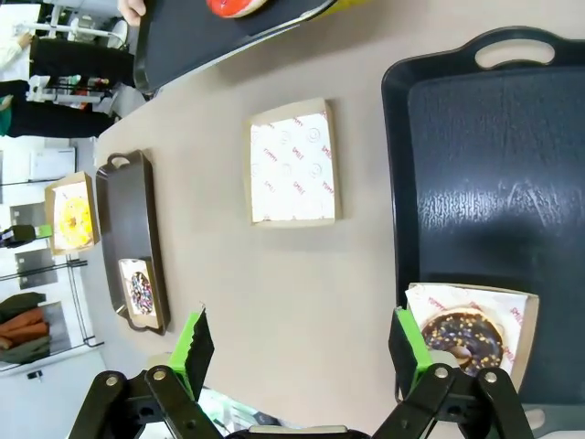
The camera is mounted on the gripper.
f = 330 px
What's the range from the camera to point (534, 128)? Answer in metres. 0.246 m
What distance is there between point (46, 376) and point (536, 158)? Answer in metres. 4.520 m
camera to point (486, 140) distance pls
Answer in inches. 10.9 in
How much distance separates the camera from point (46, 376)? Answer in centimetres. 287.3 cm
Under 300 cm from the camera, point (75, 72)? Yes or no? Yes
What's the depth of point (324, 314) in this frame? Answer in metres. 0.422 m
